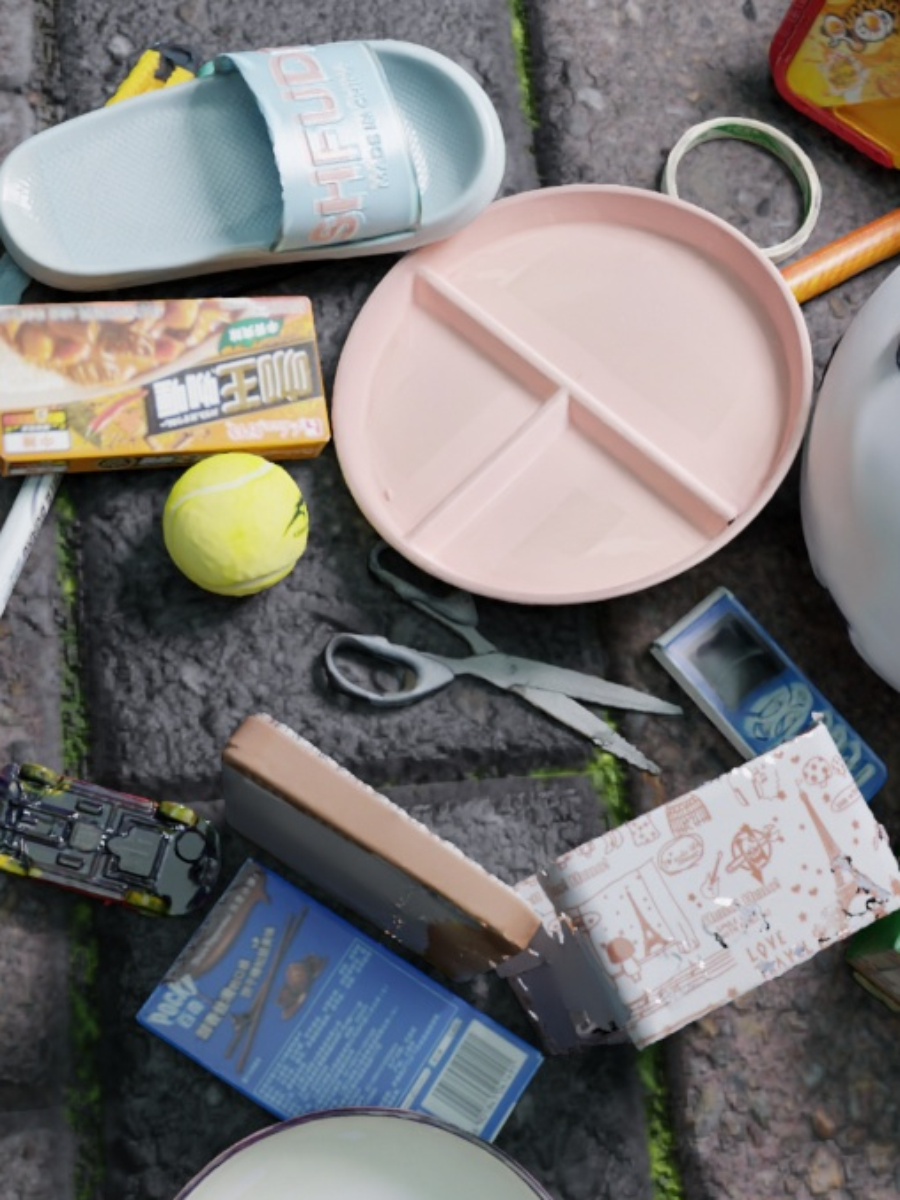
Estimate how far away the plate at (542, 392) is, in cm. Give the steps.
Edges: (333, 386), (813, 386)
True size ~ 23.0 cm
Size in pixels = 813 - 333 = 480 px
Focal length ~ 1630 px
Distance = focal length * true size / size in pixels = 1630 * 23.0 / 480 = 78.1 cm
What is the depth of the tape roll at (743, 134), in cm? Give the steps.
Edges: (676, 140), (816, 226)
True size ~ 8.8 cm
Size in pixels = sqrt((816 - 676)**2 + (226 - 140)**2) = 164 px
Distance = focal length * true size / size in pixels = 1630 * 8.8 / 164 = 87.5 cm
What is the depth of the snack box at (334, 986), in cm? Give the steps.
Edges: (193, 934), (494, 1140)
True size ~ 15.9 cm
Size in pixels = sqrt((494 - 193)**2 + (1140 - 934)**2) = 365 px
Distance = focal length * true size / size in pixels = 1630 * 15.9 / 365 = 71.0 cm
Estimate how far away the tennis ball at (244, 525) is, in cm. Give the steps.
Edges: (161, 523), (309, 523)
True size ~ 6.8 cm
Size in pixels = 309 - 161 = 148 px
Distance = focal length * true size / size in pixels = 1630 * 6.8 / 148 = 74.9 cm
